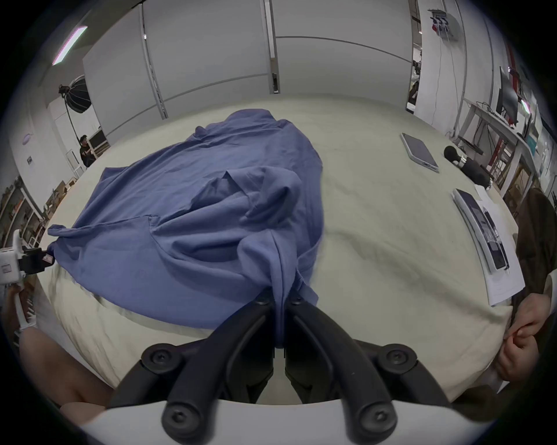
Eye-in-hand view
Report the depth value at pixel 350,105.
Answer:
Depth: 49.8 cm.
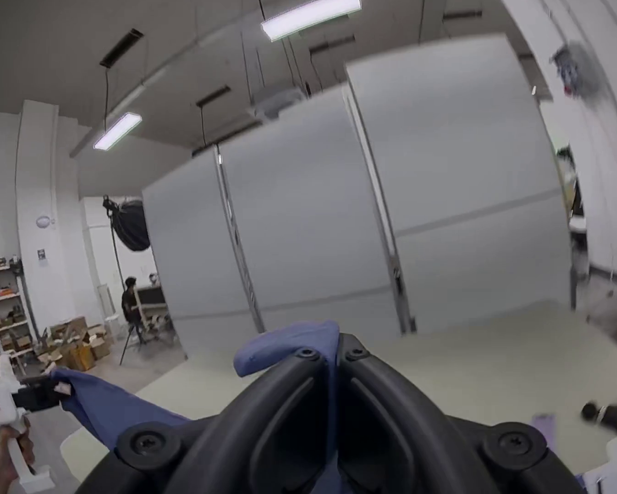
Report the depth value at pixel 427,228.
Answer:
Depth: 140.3 cm.
